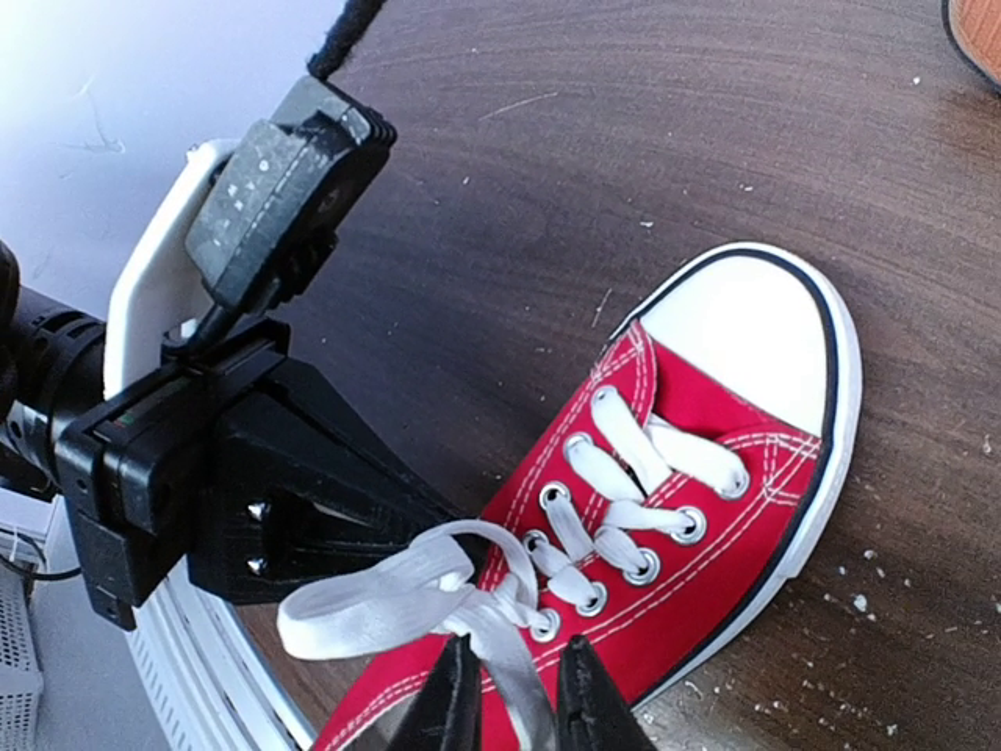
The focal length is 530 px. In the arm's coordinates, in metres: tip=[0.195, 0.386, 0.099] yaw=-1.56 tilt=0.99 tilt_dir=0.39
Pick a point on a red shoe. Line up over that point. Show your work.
Red shoe: pixel (676, 493)
Going straight down, the gripper lands at: (517, 656)
Gap right in the image ≈ 0.024 m
Gap up in the image ≈ 0.038 m
Image right, in the arm's axes = (cos(yaw), sin(yaw)) = (cos(-1.56), sin(-1.56)) = (0.011, -1.000)
Image up, in the arm's axes = (-sin(yaw), cos(yaw)) = (1.000, 0.011)
Move = gap right * image right + gap up * image up = 0.024 * (0.011, -1.000) + 0.038 * (1.000, 0.011) = (0.038, -0.024) m
Target = tip + move = (0.195, 0.386) + (0.038, -0.024) = (0.233, 0.362) m
Distance to move = sqrt(0.038^2 + (-0.024)^2) = 0.045 m
Lined up before moving (within 0.02 m)? 0.045 >= 0.02, so no
